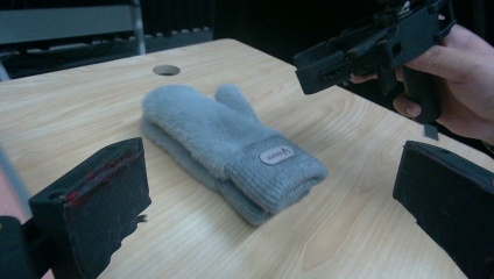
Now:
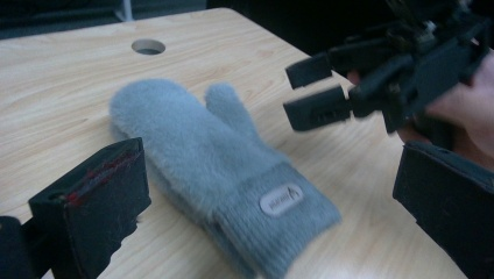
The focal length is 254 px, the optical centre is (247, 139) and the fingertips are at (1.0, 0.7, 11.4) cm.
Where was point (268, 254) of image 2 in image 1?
[267, 187]
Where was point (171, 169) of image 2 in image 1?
[191, 140]
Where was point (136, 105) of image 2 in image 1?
[163, 99]
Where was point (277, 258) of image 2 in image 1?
[274, 189]
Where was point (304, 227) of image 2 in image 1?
[295, 171]
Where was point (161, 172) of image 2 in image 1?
[183, 145]
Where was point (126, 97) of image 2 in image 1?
[155, 95]
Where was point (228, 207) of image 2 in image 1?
[236, 162]
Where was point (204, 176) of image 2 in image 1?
[217, 145]
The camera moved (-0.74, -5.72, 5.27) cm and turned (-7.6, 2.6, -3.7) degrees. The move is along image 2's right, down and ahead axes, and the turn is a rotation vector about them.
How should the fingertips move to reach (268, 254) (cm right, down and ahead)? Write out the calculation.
Match in image 1: (267, 187)
Lens distortion: small
Without the rotation = (267, 187) rotated by (7.6, -2.6, 3.7) degrees = (253, 154)
Parallax in y = 154 - 254 = -100 px
Pixels from centre = 154 - 139 = 15 px
Depth = (focal length * move down - pixels from centre * move ahead) / parallax = (254 * (-5.72) - 15 * 5.27) / (-100) = (-1452.88 - 79.05) / (-100) = -1531.93 / (-100) = 15.3 cm
Right of the camera = (x - centre x) * depth / focal length = (268 - 247) * 15.3 / 254 = 1.3 cm
Down from the camera = (y - centre y) * depth / focal length = (254 - 139) * 15.3 / 254 = 6.9 cm
From the fingertips = (right, down, depth) - fingertips = (1.3, 6.9, 15.3) - (1.0, 0.7, 11.4) = (0.3, 6.2, 3.9) cm
Would the fingertips close on that exact spot? no
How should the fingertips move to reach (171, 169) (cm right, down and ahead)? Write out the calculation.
Match in image 1: (191, 140)
Lens distortion: small
Without the rotation = (191, 140) rotated by (7.6, -2.6, 3.7) degrees = (179, 102)
Parallax in y = 102 - 169 = -67 px
Pixels from centre = 102 - 139 = -37 px
Depth = (focal length * move down - pixels from centre * move ahead) / parallax = (254 * (-5.72) - (-37) * 5.27) / (-67) = (-1452.88 - (-194.99)) / (-67) = -1257.89 / (-67) = 18.8 cm
Right of the camera = (x - centre x) * depth / focal length = (171 - 247) * 18.8 / 254 = -5.6 cm
Down from the camera = (y - centre y) * depth / focal length = (169 - 139) * 18.8 / 254 = 2.2 cm
From the fingertips = (right, down, depth) - fingertips = (-5.6, 2.2, 18.8) - (1.0, 0.7, 11.4) = (-6.6, 1.5, 7.4) cm
Would the fingertips close on that exact spot? no
